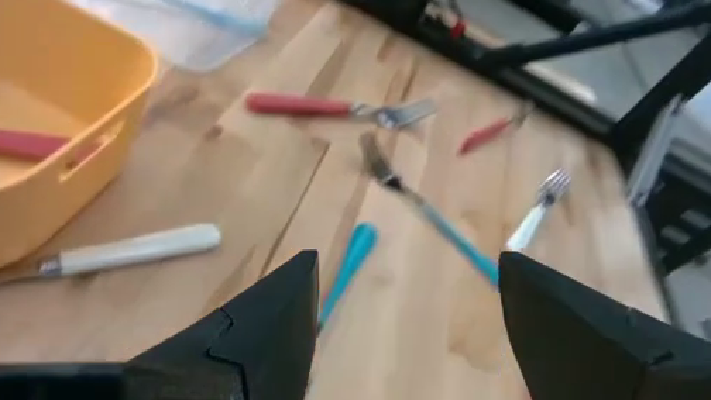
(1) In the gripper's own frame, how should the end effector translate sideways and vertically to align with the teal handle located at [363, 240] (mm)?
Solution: 15 mm to the left; 93 mm down
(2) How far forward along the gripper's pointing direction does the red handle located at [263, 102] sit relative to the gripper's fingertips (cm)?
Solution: Approximately 29.2 cm
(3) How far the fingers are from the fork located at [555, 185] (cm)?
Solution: Approximately 44.6 cm
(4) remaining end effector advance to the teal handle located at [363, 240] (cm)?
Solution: Approximately 20.5 cm
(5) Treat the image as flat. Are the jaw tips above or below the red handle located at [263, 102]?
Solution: Below
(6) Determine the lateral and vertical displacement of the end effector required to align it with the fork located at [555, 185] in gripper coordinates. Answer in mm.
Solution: 196 mm to the right; 113 mm down
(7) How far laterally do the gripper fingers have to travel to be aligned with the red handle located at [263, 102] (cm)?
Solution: 10.1 cm to the left
